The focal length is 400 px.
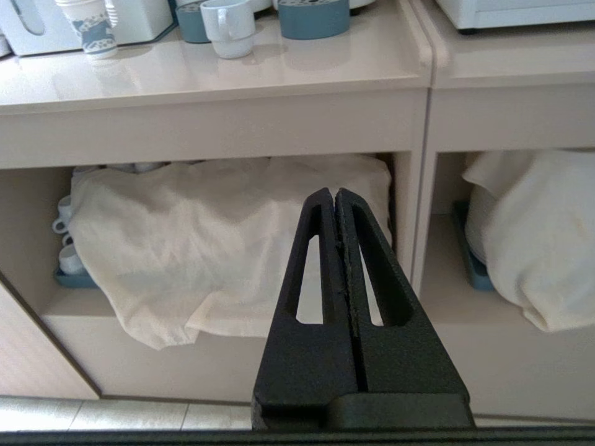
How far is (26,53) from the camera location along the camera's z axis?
757mm

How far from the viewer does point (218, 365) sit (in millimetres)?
965

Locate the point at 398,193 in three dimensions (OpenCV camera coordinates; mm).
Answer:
(186, -55, 739)

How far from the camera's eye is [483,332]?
778 millimetres

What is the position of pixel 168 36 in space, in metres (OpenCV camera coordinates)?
(-0.247, -0.357, 0.766)

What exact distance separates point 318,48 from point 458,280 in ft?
1.819

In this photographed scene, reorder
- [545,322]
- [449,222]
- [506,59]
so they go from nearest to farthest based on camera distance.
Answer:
[506,59]
[545,322]
[449,222]

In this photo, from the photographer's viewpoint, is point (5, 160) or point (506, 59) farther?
point (5, 160)

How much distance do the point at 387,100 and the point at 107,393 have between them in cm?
110.2

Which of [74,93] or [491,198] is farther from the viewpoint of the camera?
[491,198]

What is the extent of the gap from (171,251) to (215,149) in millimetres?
355

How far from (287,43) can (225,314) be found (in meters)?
0.536

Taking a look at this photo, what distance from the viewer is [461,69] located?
1.581 ft

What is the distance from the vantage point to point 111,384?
1097 mm

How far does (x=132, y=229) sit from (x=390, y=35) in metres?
0.632

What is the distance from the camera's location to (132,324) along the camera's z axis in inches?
34.17

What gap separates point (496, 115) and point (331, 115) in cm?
20.4

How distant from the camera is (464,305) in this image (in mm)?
805

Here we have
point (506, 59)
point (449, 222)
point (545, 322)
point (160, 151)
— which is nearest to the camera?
point (506, 59)

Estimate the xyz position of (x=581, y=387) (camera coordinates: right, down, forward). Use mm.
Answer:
(622, 361, 866)

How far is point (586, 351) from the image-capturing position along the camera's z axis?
0.784 meters

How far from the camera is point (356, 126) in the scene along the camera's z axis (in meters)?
0.528

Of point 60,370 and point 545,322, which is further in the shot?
point 60,370
